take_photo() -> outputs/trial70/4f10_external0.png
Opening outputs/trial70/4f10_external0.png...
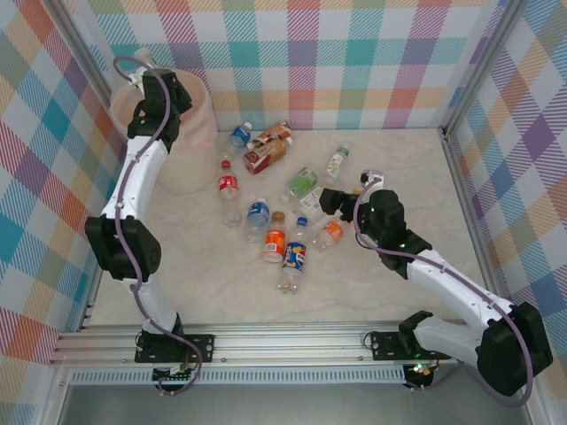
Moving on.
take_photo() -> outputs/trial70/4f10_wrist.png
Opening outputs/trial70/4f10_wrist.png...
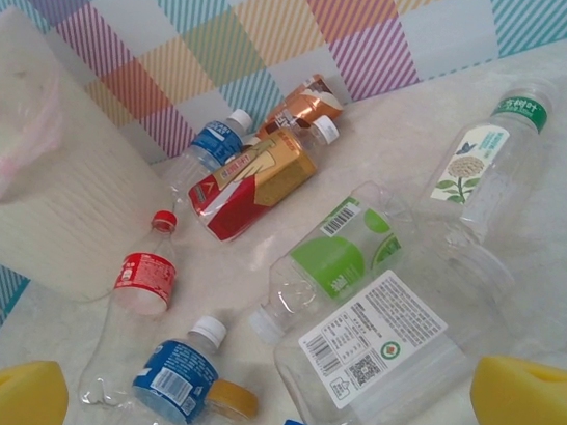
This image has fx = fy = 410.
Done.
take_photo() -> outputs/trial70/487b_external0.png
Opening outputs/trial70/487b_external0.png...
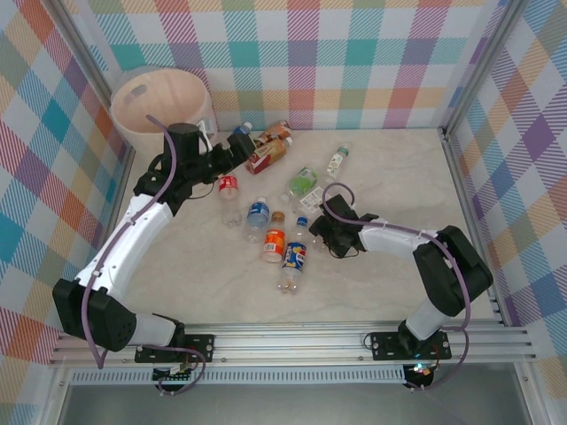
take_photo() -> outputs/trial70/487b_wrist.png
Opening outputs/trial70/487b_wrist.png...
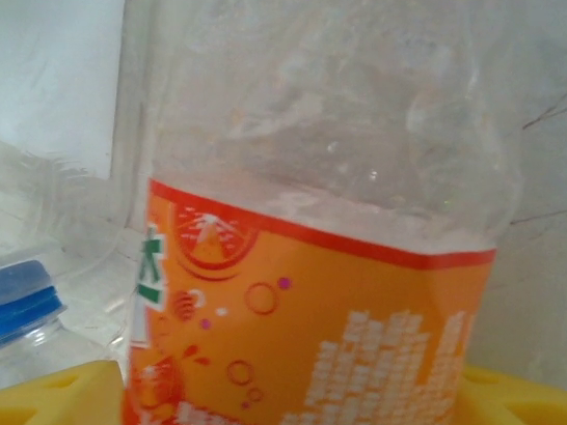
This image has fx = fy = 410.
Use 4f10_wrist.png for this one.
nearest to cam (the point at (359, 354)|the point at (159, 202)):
The point at (359, 354)
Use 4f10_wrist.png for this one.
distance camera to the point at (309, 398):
10 inches
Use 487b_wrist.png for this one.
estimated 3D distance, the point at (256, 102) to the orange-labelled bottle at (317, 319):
3 inches
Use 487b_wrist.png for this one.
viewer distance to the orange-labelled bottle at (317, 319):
2 inches
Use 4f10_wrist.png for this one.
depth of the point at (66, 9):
21 inches
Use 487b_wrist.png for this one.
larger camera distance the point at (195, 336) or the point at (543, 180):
The point at (543, 180)
